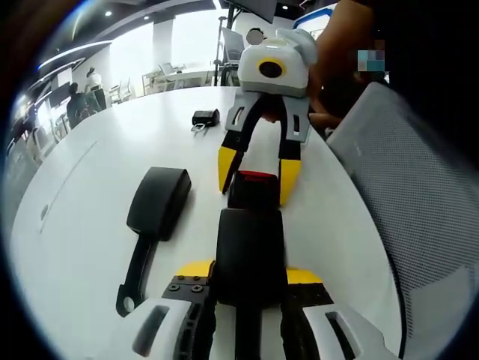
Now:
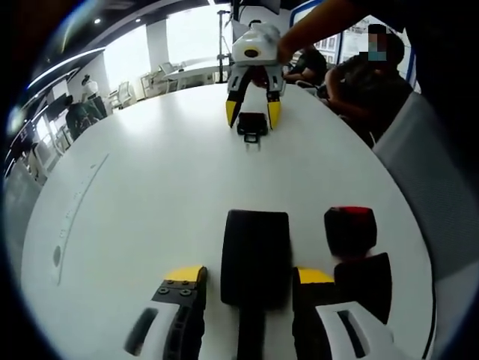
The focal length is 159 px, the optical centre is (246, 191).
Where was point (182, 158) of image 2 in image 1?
[147, 141]
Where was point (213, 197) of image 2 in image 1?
[156, 165]
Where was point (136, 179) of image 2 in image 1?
[113, 155]
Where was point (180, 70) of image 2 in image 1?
[178, 72]
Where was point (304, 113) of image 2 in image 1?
hidden
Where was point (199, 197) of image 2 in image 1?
[147, 165]
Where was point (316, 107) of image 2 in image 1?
hidden
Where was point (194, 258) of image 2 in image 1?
[130, 202]
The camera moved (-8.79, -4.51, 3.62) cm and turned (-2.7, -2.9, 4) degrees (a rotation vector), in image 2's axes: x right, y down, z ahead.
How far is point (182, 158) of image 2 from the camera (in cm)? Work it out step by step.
Same point in image 1: (147, 141)
Lens distortion: too large to triangulate
Depth ≈ 21.8 cm
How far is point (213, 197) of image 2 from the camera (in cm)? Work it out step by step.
Same point in image 1: (156, 165)
Lens distortion: too large to triangulate
Depth ≈ 17.2 cm
